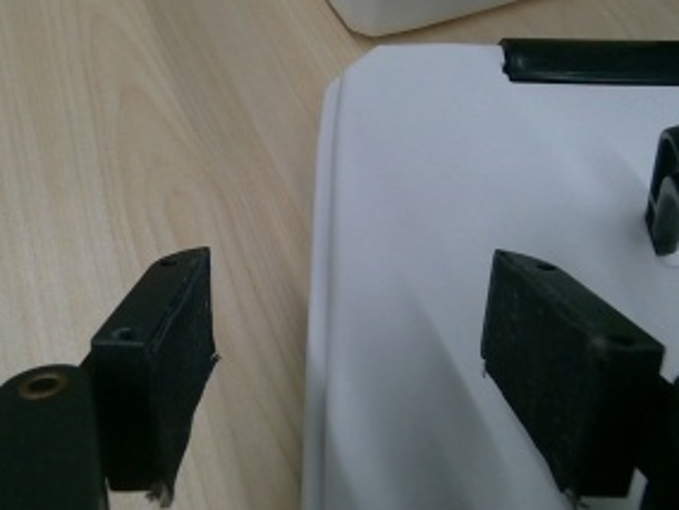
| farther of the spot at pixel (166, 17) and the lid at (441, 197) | the spot at pixel (166, 17) |
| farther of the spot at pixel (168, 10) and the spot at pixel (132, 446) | the spot at pixel (168, 10) |
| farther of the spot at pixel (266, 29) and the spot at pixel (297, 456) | the spot at pixel (266, 29) |
